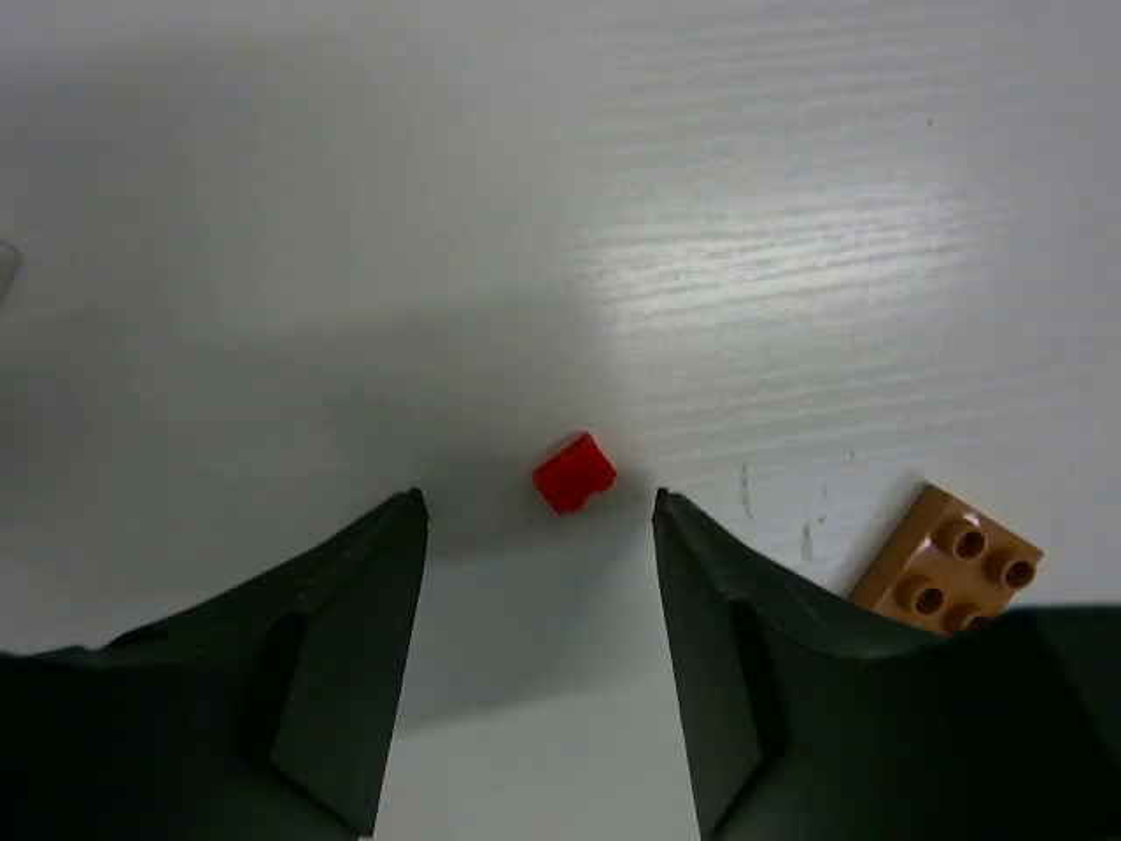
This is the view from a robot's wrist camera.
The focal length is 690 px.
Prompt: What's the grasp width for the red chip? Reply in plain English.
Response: Roughly 1.6 cm.

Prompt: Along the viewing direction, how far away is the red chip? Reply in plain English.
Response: Close to 14.9 cm.

